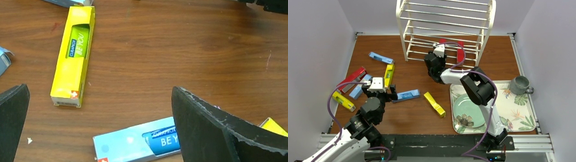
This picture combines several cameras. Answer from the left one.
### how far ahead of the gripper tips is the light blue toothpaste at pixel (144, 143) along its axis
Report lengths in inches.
Around 1.3 inches

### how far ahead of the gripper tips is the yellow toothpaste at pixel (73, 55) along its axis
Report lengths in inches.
Around 6.1 inches

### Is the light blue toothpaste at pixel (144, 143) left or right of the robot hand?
Right

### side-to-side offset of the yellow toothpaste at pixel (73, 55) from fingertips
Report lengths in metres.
0.047 metres to the left

